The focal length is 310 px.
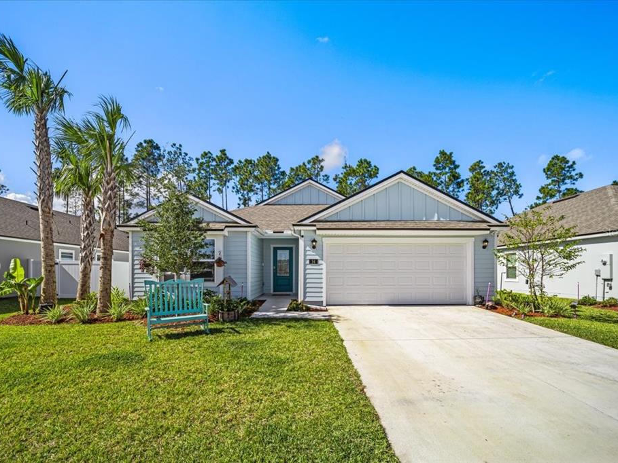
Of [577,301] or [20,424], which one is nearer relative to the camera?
[20,424]

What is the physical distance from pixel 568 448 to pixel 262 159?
122 feet

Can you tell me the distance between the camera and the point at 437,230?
36.6 feet

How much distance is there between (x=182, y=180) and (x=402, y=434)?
908 cm

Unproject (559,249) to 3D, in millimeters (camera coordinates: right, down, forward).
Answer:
(7741, 555, 9691)

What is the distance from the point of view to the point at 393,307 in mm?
10973

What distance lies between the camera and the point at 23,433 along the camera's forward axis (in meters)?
3.17

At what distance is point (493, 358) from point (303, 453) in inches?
168

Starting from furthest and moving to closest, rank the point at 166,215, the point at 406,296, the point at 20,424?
the point at 406,296 → the point at 166,215 → the point at 20,424

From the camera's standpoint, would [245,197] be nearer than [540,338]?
No

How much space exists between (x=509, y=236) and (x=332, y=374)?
9.24 meters

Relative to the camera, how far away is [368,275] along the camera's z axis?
11.5 meters

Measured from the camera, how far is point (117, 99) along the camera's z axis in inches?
361

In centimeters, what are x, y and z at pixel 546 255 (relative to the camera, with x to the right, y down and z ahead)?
(789, 80, 1045)

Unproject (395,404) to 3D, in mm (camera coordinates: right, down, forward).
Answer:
(1028, 2071, 3740)

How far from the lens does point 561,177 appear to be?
3251cm

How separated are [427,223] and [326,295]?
4674mm

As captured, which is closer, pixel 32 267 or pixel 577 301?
pixel 577 301

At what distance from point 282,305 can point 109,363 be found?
22.3ft

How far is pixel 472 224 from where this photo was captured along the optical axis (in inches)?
455

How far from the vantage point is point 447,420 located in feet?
11.2

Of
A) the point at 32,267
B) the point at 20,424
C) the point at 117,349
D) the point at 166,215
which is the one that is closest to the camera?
the point at 20,424

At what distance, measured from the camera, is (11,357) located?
5461 mm
